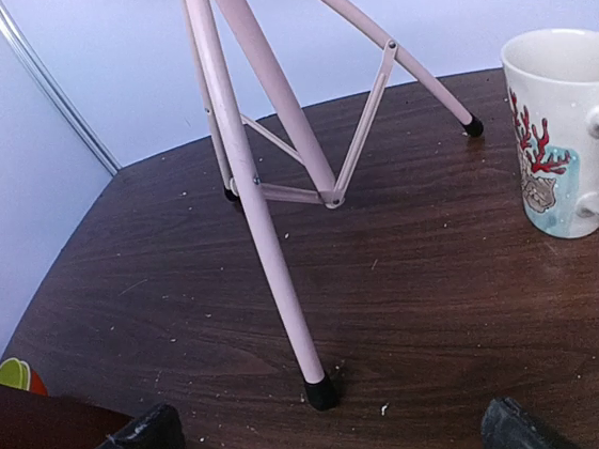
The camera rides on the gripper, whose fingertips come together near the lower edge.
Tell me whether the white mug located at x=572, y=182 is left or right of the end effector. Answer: right
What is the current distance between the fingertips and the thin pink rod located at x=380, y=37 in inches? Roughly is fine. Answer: about 11in
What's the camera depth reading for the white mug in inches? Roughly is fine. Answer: about 8in
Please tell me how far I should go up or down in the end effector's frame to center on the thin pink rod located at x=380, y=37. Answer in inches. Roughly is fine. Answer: up: 5in
